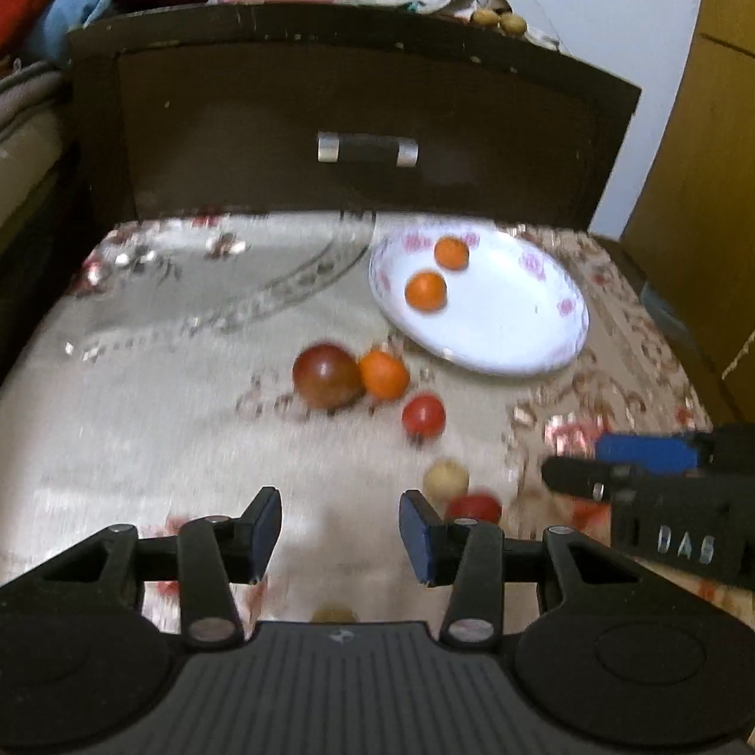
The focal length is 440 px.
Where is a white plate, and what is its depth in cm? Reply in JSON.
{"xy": [513, 315], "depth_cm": 34.4}
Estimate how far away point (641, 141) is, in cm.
67.3
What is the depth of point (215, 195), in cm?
38.1
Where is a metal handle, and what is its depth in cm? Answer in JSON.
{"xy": [335, 147], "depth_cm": 33.9}
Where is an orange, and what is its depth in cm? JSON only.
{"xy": [384, 376], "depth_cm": 27.4}
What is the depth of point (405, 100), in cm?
32.1
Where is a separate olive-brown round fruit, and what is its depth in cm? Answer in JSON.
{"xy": [325, 373], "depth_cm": 26.2}
